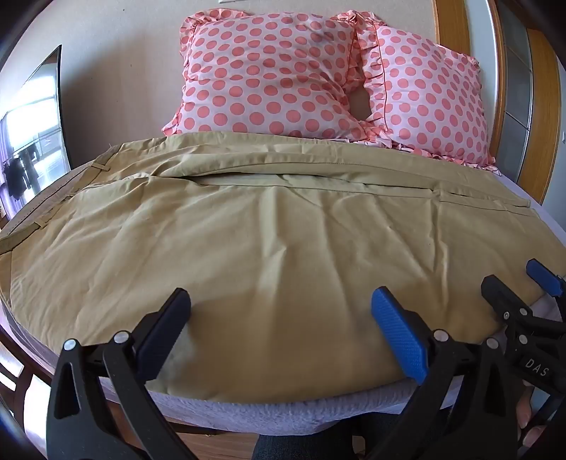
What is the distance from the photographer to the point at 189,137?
37.0 centimetres

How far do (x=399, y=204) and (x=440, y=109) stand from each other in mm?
367

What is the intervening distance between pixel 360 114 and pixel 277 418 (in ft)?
2.057

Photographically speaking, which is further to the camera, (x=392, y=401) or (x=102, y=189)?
(x=102, y=189)

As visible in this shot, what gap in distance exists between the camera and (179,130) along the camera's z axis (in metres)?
0.387

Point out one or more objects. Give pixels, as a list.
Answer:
- dark screen (32,130)

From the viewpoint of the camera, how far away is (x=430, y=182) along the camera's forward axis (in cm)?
22.9

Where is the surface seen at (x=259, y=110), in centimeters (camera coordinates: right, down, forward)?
(-4.3, -23.3, 37.3)

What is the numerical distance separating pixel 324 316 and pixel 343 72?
0.547 m

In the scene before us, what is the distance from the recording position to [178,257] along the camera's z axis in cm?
13.9

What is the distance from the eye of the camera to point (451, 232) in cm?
15.9

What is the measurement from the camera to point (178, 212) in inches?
7.35

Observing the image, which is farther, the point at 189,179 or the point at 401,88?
the point at 401,88

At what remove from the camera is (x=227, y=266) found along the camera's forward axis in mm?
134

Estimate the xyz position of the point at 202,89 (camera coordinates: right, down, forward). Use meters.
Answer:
(-0.165, -0.294, 0.362)

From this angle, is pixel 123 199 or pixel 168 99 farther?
pixel 168 99

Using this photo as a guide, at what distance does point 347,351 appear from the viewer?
89 mm

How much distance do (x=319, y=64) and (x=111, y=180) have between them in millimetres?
483
